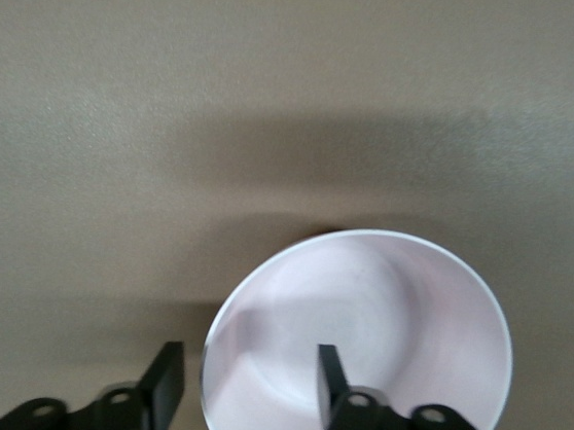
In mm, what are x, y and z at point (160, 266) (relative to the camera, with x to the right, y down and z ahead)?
(-58, 24, 180)

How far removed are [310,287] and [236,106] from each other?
0.088 m

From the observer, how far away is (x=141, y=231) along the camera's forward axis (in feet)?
0.579

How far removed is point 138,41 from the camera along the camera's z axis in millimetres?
163

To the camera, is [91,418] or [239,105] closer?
[91,418]

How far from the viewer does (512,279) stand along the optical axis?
7.71 inches

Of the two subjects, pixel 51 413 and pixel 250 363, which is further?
pixel 250 363

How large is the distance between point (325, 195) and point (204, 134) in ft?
0.196

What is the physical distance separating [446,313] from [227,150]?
121 millimetres

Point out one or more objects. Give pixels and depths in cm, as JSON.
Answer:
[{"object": "pink bowl", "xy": [385, 307], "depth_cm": 19.0}]

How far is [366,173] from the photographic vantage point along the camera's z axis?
0.180 m

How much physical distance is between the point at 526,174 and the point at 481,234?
0.033 meters

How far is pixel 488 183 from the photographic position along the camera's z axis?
186mm

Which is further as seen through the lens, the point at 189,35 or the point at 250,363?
the point at 250,363

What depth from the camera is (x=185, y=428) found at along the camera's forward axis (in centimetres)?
19.7

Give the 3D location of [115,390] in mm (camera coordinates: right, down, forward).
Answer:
(-52, 54, 118)

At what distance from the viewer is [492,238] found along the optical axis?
0.191 metres

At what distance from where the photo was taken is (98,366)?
0.186 m
